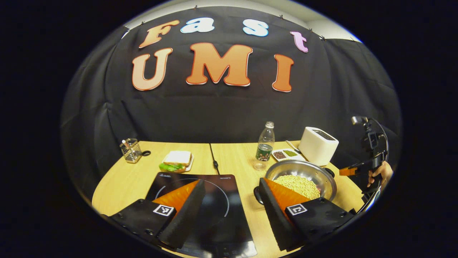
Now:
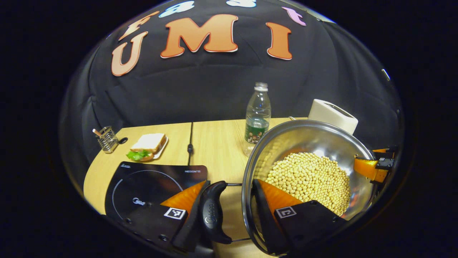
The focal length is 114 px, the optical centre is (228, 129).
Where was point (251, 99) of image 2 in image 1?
[262, 132]
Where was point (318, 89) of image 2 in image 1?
[312, 114]
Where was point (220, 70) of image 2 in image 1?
[235, 102]
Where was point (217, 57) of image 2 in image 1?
[233, 89]
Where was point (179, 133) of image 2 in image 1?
[200, 152]
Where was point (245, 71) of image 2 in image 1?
[254, 103]
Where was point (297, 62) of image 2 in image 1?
[295, 94]
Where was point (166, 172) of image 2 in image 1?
[204, 179]
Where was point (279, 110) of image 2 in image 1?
[278, 136]
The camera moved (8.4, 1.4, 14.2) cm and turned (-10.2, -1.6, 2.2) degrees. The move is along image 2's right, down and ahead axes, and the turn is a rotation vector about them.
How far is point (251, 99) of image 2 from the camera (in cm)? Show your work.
In image 1: (262, 132)
Lens distortion: too large to triangulate
Estimated depth ≈ 26.4 cm
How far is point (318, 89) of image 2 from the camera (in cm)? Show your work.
In image 1: (312, 114)
Lens distortion: too large to triangulate
Estimated depth ≈ 53.0 cm
